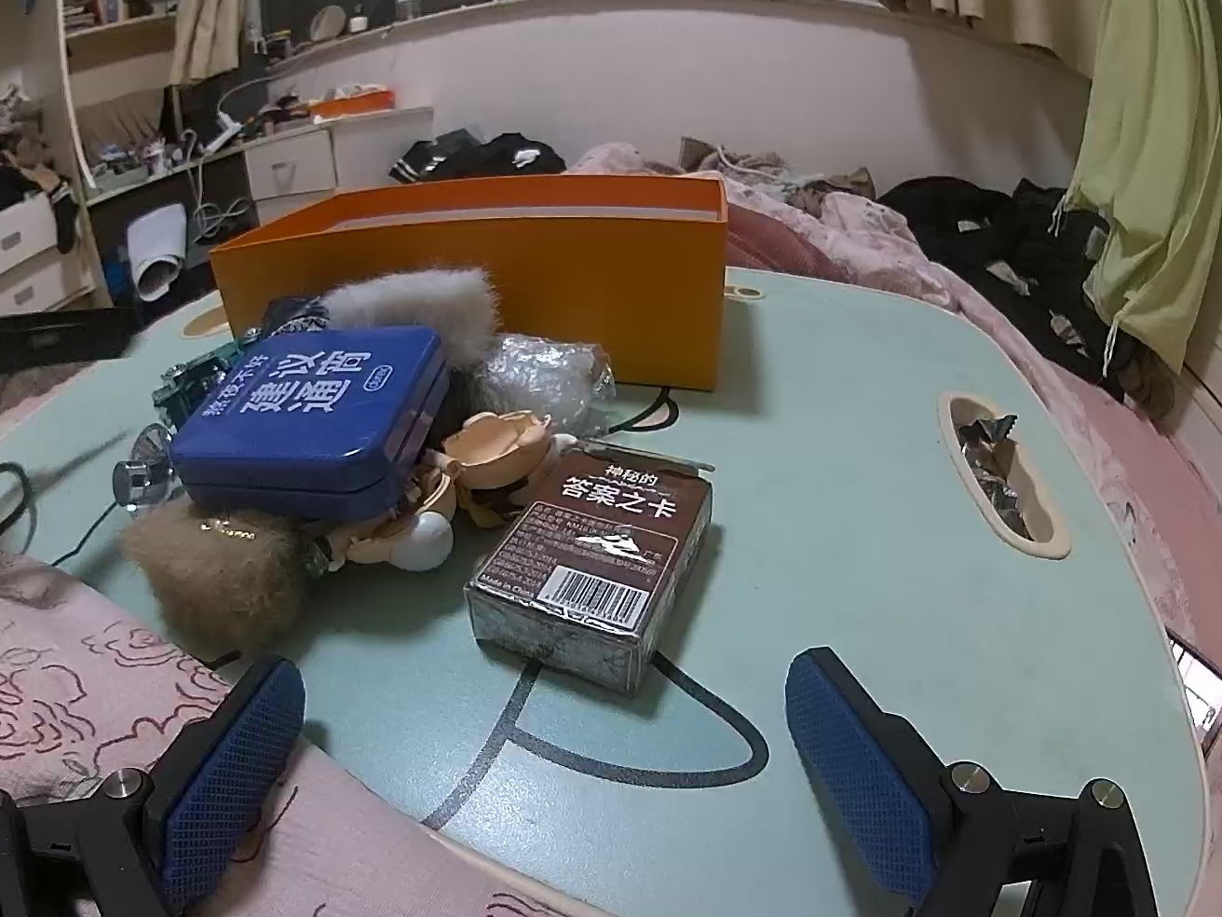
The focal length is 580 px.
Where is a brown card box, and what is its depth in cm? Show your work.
Location: (590, 568)
Endpoints: (513, 522), (675, 597)
Size in the image = √((675 - 513)² + (597 - 522)²) = 179 px
True size ≈ 4.2 cm
Depth = focal length · true size / size in the image = 580 · 4.2 / 179 = 13.6 cm
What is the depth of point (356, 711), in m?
0.121
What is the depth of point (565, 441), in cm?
16.5
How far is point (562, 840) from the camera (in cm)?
9.6
